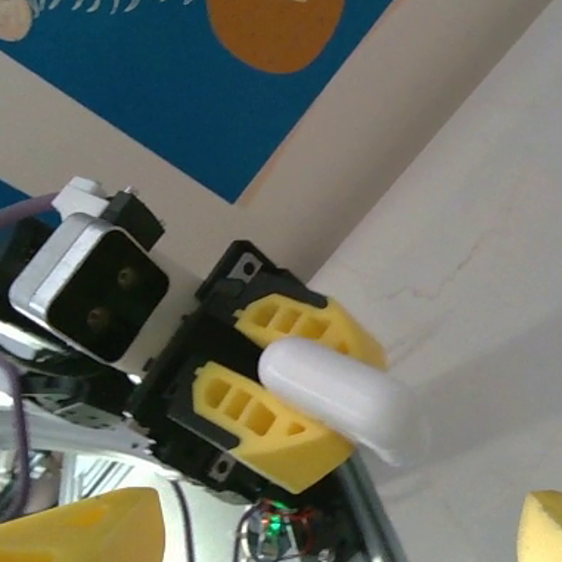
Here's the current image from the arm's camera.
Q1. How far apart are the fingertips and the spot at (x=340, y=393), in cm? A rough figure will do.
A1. 8

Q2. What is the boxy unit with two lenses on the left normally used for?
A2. It looks like a camera module, normally used to capture images or depth of the scene for the robot.

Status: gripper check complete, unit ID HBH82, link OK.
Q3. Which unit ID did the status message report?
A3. HBH82

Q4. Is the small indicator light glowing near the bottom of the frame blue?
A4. No, it's green.

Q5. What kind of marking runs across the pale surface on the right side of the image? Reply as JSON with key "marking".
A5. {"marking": "thin, faint brownish vein or crack-like line"}

